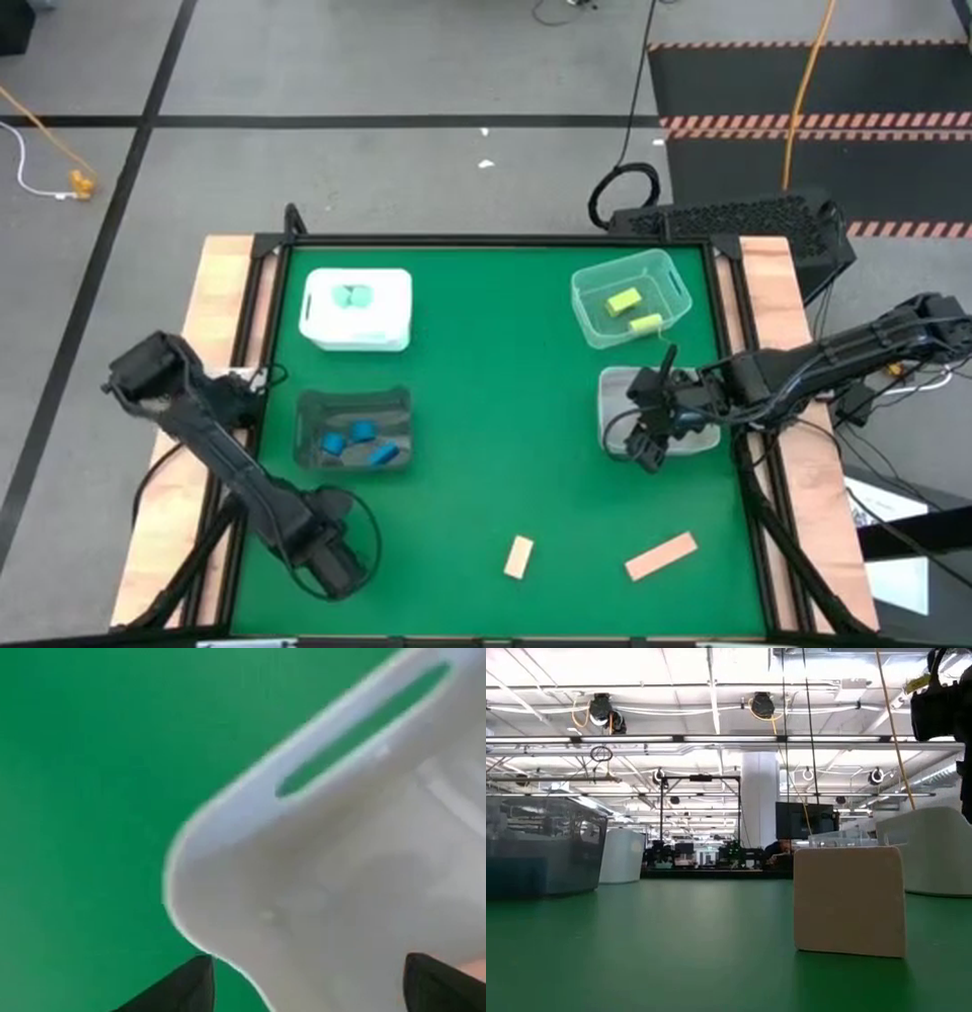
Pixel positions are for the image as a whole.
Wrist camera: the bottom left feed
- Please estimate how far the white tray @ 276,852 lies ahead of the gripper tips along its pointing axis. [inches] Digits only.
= 3.2
